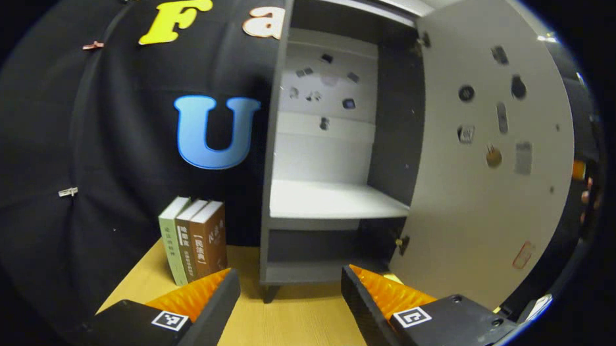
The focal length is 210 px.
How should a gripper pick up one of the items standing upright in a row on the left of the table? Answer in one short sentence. Grip one gently by its sides and lift it straight up so that its neighbours don't topple.
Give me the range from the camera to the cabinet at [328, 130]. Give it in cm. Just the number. 69.0
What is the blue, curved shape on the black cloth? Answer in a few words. A letter U
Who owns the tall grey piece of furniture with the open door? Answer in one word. Unknown
